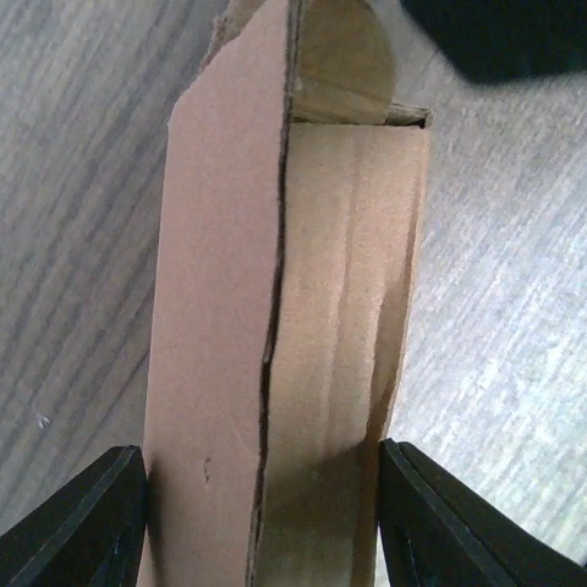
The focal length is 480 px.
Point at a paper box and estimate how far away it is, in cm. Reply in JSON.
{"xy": [296, 170], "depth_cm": 7.2}
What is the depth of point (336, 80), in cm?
7.2
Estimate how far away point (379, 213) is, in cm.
7.9
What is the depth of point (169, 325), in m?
0.085
